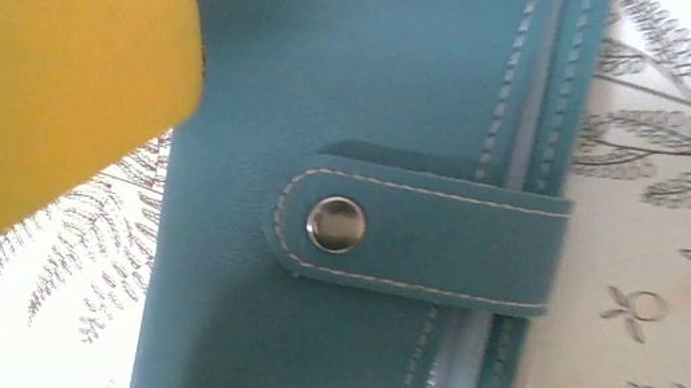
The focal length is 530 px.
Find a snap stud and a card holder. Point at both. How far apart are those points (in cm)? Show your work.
Snap stud: at (335, 220), depth ≈ 8.9 cm
Card holder: at (364, 209), depth ≈ 8.9 cm
Difference across the image ≈ 0.5 cm
Depth difference = 8.9 - 8.9 = 0.0 cm
Total distance = sqrt(difference across the image^2 + depth difference^2) = sqrt(0.5^2 + 0.0^2) = 0.5 cm
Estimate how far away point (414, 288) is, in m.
0.090
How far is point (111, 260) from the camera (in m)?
0.145
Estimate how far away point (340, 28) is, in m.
0.091
